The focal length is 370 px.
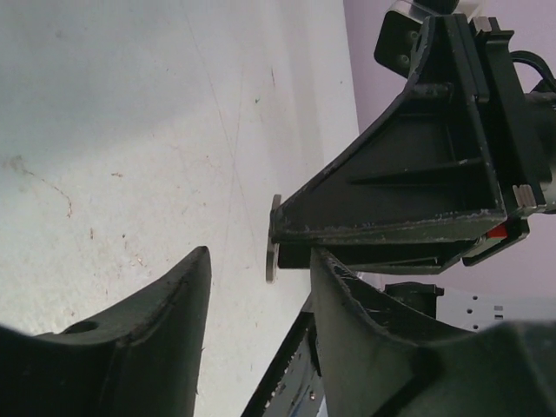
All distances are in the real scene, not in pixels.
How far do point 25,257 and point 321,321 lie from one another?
0.456ft

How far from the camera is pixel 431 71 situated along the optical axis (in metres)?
0.17

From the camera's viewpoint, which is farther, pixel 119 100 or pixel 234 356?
pixel 234 356

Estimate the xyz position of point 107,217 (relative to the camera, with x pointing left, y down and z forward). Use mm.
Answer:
(97, 5, 207)

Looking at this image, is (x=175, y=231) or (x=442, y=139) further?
(x=175, y=231)

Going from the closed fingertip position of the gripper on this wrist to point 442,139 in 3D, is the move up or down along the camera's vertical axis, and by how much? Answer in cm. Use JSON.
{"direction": "up", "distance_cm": 4.7}

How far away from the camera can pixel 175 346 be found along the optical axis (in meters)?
0.09

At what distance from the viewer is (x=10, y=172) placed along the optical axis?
0.529ft

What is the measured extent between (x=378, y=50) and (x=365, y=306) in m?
0.20

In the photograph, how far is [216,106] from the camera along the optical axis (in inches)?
11.90

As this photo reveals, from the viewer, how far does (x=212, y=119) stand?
0.976 ft

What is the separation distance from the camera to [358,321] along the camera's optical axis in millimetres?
77

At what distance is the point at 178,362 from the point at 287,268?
0.10 metres

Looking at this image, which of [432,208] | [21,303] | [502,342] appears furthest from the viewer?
[21,303]

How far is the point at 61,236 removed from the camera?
0.599 feet

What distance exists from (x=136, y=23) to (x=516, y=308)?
455mm

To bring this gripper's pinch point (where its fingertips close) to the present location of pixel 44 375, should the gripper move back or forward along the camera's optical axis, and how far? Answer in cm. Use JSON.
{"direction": "back", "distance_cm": 10.7}

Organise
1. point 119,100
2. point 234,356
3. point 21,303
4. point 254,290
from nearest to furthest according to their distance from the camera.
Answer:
point 21,303 < point 119,100 < point 234,356 < point 254,290

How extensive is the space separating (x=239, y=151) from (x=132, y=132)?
12.1 cm

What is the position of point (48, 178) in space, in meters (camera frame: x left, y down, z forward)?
(0.112, -0.015, 0.177)

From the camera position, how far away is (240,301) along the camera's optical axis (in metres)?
0.33

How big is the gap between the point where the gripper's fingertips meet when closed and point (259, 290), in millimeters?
223

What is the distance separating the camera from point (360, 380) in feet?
0.24

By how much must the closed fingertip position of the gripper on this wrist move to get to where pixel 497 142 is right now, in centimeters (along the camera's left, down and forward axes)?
(-9.4, -4.4, 0.2)

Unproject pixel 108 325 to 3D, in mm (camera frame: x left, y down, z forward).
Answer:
(34, 23, 72)

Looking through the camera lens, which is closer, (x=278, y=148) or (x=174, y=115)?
(x=174, y=115)

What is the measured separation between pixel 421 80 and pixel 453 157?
3.6 cm
